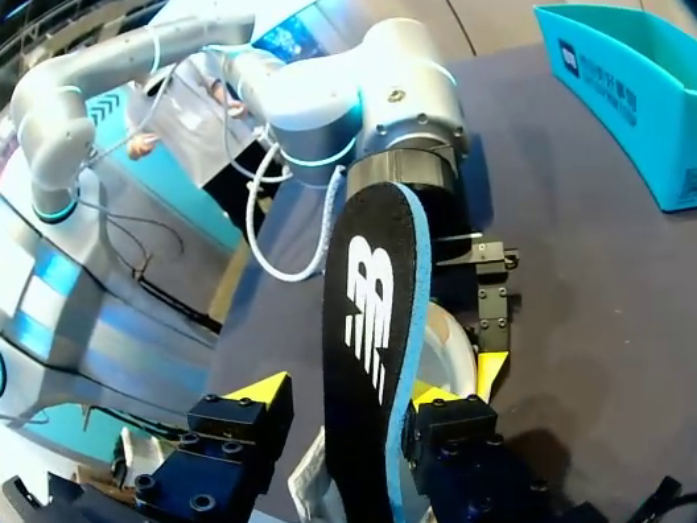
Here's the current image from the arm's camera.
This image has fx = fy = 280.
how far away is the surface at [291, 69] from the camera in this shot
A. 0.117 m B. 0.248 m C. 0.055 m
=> B
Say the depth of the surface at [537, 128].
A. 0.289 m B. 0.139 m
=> A
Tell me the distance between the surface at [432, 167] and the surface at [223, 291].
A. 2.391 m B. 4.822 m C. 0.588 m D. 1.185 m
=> A
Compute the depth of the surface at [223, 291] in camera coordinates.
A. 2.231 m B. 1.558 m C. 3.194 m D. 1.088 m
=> A
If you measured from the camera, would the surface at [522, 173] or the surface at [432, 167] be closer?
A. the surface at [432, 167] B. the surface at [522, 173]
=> A
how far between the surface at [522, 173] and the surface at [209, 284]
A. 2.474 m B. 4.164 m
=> A
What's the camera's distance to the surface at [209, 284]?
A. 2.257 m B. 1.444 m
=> A
